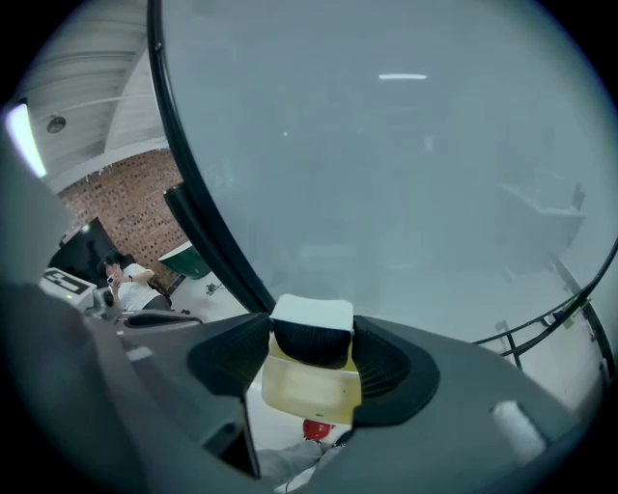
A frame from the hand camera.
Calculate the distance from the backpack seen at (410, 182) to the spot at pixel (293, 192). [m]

Backpack not found

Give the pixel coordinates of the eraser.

(311, 327)

